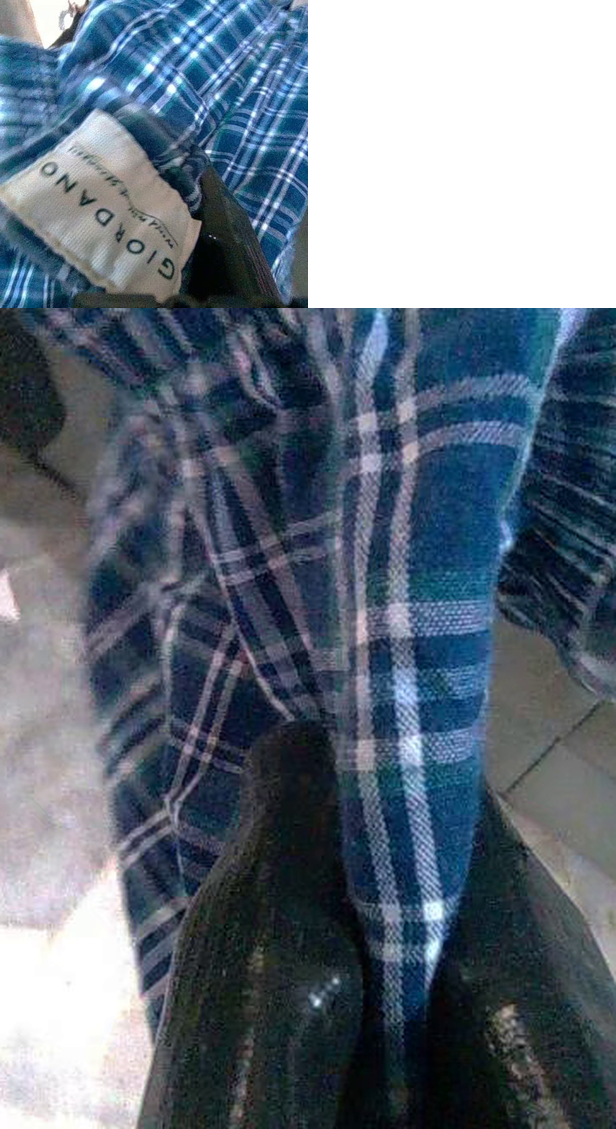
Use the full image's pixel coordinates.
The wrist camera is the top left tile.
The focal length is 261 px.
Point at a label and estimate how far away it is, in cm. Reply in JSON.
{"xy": [98, 203], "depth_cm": 6.0}
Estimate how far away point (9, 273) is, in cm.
7.2
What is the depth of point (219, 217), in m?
0.064
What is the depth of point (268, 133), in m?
0.106
